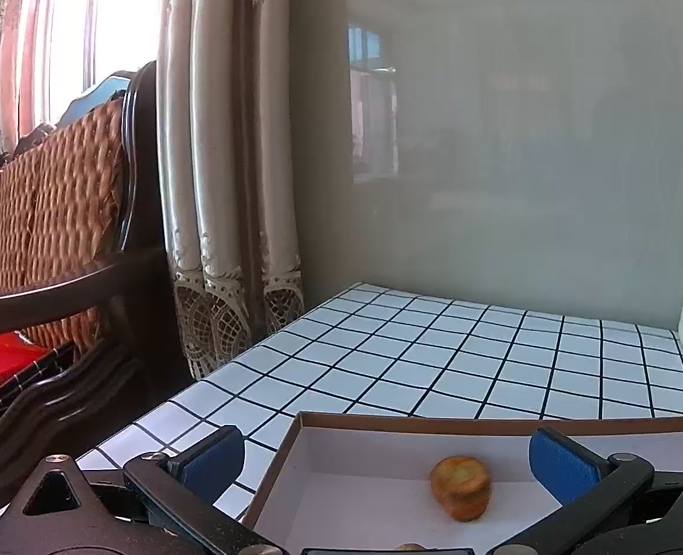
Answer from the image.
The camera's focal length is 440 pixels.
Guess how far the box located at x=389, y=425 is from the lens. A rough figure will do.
24 centimeters.
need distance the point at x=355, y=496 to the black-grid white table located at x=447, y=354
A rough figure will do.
21 centimeters.
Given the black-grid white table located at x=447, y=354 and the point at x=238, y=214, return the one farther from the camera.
The point at x=238, y=214.
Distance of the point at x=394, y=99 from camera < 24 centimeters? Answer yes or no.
No.
